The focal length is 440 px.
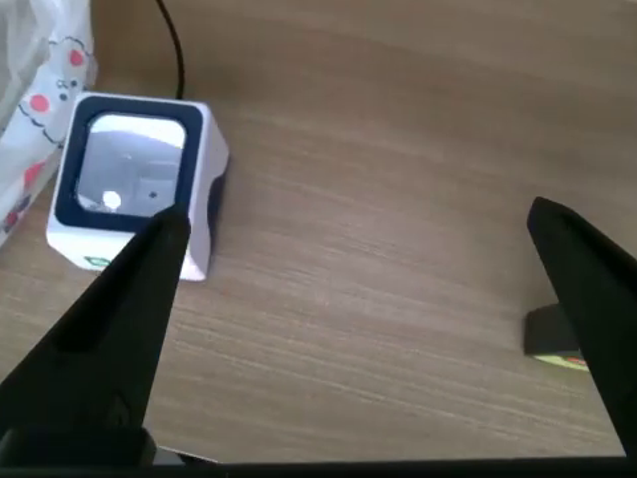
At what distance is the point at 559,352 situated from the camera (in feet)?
0.91

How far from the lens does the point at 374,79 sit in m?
0.41

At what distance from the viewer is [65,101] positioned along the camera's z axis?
33.3 cm

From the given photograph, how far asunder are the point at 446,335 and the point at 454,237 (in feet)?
0.26

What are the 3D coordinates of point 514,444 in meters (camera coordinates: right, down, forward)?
(0.136, 0.142, 0.300)

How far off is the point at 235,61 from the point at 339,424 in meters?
0.32

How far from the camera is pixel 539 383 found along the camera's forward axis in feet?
1.03

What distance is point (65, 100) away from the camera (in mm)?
333

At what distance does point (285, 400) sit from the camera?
307mm

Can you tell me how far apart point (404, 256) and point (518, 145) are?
0.498ft

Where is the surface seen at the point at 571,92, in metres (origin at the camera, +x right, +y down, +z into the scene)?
(0.238, -0.138, 0.405)

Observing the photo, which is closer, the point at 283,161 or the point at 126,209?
the point at 126,209

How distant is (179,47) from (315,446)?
358 millimetres

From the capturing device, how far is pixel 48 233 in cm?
28.0

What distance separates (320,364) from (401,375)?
0.193ft

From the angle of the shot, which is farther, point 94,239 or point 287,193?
point 287,193

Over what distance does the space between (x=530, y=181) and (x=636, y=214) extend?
0.296ft

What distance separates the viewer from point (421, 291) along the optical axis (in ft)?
1.10

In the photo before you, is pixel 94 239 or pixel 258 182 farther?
pixel 258 182

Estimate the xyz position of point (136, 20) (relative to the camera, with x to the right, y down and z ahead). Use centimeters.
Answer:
(-17.2, -20.7, 41.0)

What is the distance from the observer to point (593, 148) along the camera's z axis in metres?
0.38
